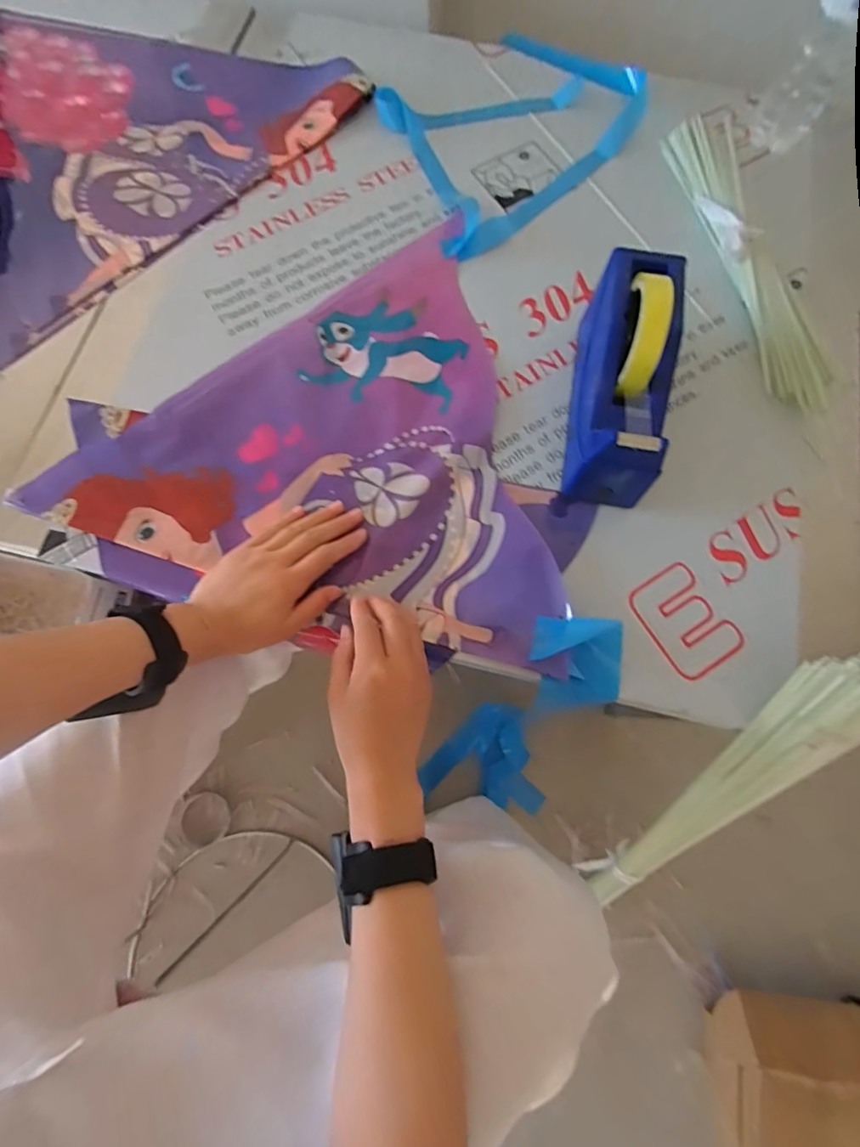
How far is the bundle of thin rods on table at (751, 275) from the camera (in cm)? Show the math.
Endpoints: (691, 117), (804, 410)
True span ≈ 34.2 cm
Apparent span = √((804 − 691)² + (410 − 117)²) = 314 px
Focal length ≈ 490 px
Depth = focal length × true span / apparent span = 490 × 34.2 / 314 = 53.4 cm
